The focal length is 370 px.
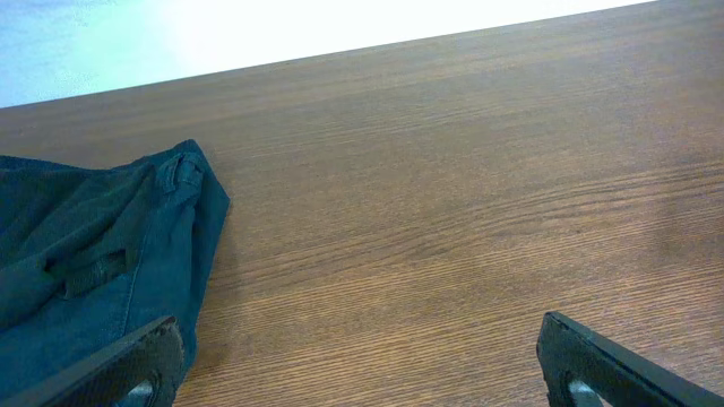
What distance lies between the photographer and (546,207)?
0.31 m

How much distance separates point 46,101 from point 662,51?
0.88 meters

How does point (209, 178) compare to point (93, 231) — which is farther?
point (209, 178)

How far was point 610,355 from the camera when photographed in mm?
69

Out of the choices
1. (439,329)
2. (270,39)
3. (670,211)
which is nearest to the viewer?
(439,329)

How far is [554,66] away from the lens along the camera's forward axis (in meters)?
0.49

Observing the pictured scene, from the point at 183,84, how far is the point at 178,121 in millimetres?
111

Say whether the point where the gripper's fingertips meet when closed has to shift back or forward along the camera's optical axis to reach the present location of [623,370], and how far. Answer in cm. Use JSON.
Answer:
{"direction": "back", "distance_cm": 3.0}

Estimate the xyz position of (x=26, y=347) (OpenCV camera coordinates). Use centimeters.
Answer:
(-19.1, 8.2, 20.7)

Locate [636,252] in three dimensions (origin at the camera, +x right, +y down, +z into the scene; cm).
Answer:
(20.4, 3.6, 27.2)

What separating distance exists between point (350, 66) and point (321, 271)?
1.182ft

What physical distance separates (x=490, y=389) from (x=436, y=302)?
0.06m

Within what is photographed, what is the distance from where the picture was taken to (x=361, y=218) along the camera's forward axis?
319 mm

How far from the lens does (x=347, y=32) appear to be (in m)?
0.57

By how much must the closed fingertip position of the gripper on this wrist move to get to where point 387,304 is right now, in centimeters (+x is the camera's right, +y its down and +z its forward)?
(1.8, 3.7, 16.4)

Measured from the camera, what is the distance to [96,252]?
0.772 ft

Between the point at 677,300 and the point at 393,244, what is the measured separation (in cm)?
19.6

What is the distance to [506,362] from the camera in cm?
22.4

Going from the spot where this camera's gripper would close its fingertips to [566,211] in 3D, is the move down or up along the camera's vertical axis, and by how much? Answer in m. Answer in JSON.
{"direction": "up", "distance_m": 0.027}

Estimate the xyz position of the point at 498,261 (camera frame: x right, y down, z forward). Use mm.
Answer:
(102, 43, 276)

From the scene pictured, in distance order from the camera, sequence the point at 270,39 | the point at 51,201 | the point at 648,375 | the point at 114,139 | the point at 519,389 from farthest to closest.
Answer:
the point at 270,39 > the point at 114,139 > the point at 51,201 > the point at 519,389 > the point at 648,375

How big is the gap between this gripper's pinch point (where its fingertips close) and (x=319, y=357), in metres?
0.16

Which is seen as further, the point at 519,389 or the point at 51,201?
the point at 51,201

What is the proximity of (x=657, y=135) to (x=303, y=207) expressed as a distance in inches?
14.24

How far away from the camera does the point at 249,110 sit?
470 millimetres

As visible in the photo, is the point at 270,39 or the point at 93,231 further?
the point at 270,39

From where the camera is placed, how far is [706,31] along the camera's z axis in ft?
1.73
